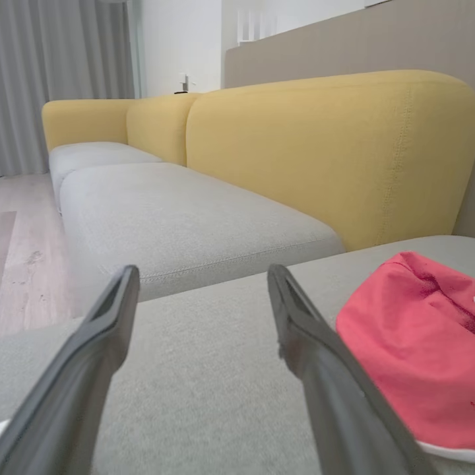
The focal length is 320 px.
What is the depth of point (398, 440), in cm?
5.4
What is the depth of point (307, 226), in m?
0.73
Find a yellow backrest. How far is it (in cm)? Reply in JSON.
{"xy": [350, 146], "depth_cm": 73.8}
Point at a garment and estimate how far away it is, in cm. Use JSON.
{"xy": [468, 367], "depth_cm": 21.3}
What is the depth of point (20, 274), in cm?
126.2
